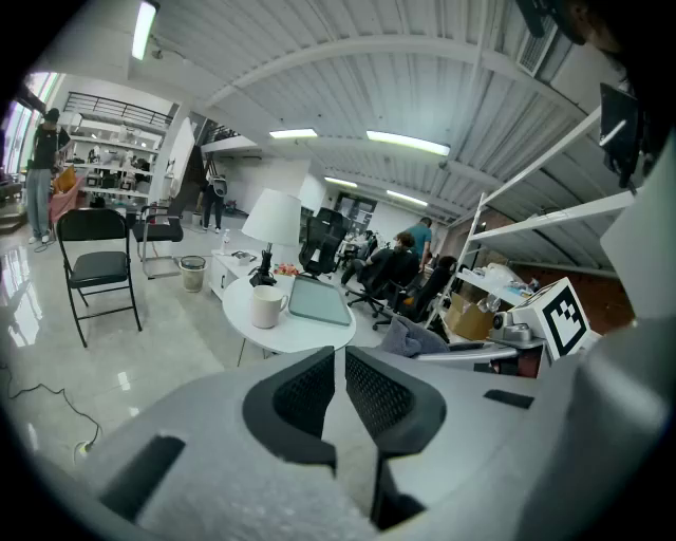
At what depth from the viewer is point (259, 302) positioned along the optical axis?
0.371 m

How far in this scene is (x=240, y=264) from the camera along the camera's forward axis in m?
1.182

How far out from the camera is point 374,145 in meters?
2.698

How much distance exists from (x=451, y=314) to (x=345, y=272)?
1.868 m

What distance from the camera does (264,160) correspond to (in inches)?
189.19

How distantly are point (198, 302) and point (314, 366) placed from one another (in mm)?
1599

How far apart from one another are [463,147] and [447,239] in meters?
3.363

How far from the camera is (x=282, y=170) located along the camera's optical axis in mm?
4729

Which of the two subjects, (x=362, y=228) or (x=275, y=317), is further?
(x=362, y=228)

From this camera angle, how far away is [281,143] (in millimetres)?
3483

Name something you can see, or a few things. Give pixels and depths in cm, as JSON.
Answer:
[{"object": "mug", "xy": [266, 308], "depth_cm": 37.9}]

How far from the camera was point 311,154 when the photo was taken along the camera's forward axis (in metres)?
4.044

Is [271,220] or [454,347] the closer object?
[454,347]

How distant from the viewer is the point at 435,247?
15.702 ft

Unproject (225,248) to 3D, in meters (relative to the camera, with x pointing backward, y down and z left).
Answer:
(-1.252, -0.195, 0.999)

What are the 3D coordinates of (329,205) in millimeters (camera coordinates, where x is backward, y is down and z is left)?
(-5391, -2295, 303)

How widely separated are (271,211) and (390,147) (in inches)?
129.65

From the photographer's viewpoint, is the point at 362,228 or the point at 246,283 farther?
the point at 362,228
